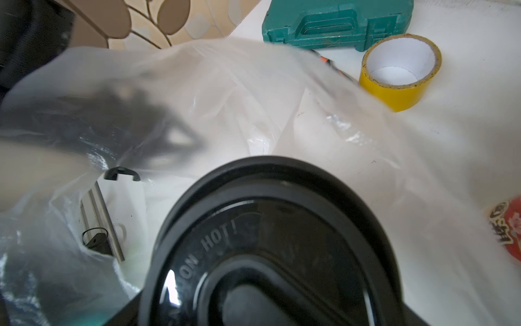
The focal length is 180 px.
Prompt: How far is the tape roll from where the picture was taken in metres?
Response: 0.278 m.

Prompt: Teleop here, how wide is the tape roll so I can set the jaws in metres?
Response: 0.089 m.

